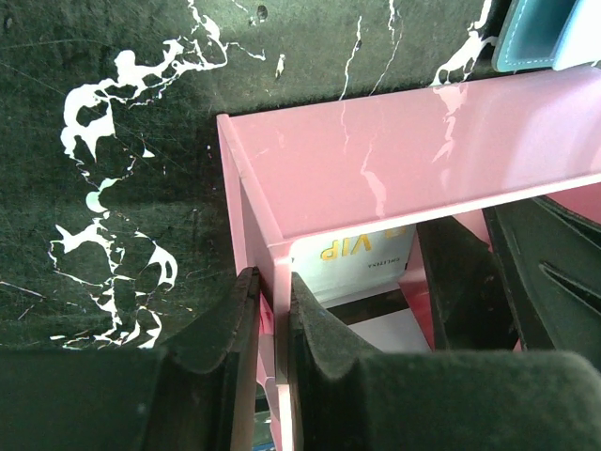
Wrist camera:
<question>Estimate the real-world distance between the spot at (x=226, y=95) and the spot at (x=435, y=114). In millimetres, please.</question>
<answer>The direct distance between the spot at (x=226, y=95) and the spot at (x=435, y=114) works out to 75 millimetres.</answer>
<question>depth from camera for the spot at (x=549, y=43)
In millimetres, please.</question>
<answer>From the viewpoint of this photo, the spot at (x=549, y=43) is 162 millimetres away.</answer>
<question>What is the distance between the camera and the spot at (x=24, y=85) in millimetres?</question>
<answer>The scene depth at the spot at (x=24, y=85) is 116 millimetres.</answer>
